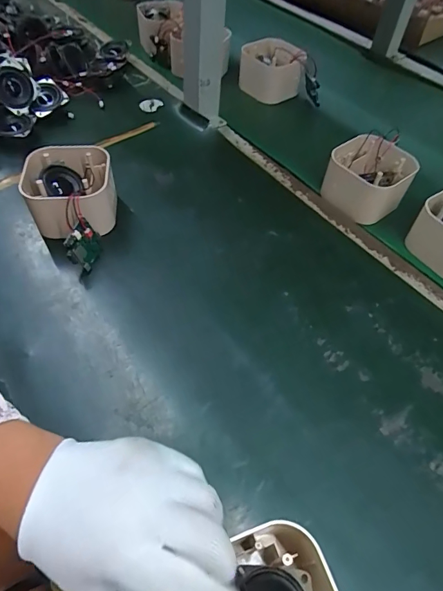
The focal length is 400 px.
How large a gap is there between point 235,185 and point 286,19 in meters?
0.486

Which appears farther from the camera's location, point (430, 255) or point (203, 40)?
point (203, 40)

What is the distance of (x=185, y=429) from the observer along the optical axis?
0.338 m

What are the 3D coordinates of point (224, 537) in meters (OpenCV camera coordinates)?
(0.002, 0.138, 0.230)

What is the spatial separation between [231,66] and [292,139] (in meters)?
0.169

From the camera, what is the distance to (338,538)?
0.296 m

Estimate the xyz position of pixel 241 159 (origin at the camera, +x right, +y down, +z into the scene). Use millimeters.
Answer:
(28, -188, 557)

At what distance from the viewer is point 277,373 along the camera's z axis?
369 mm

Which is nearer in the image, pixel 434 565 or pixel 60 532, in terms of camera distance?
pixel 60 532

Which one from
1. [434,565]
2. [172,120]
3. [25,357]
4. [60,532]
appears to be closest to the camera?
[60,532]

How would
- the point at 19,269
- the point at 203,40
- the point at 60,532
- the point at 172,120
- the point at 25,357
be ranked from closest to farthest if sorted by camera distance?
1. the point at 60,532
2. the point at 25,357
3. the point at 19,269
4. the point at 203,40
5. the point at 172,120

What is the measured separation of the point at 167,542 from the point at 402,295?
1.089 feet

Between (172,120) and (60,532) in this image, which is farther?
(172,120)

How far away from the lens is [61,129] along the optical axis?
0.576 meters

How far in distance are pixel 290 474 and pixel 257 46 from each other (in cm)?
62.8

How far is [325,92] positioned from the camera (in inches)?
33.93

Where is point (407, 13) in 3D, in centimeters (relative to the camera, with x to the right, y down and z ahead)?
(33.7, -51.2, 73.2)

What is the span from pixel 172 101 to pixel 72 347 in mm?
429

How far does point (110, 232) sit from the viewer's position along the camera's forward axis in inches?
18.17

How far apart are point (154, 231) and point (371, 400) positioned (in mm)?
284

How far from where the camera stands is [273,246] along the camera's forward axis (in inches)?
18.18

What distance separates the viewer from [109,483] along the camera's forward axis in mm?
229

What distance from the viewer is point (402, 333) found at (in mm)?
398
